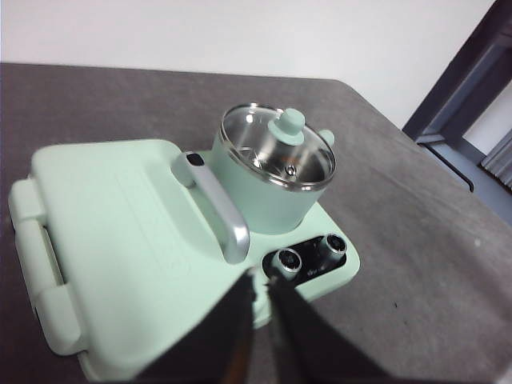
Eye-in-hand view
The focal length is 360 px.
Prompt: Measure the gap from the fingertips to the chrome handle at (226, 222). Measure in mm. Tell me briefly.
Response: Estimated at 234mm.

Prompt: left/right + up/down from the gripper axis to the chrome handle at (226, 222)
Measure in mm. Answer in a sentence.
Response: Move 35mm to the left and 80mm down.

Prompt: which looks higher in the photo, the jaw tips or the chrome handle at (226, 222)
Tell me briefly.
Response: The chrome handle at (226, 222) is higher in the photo.

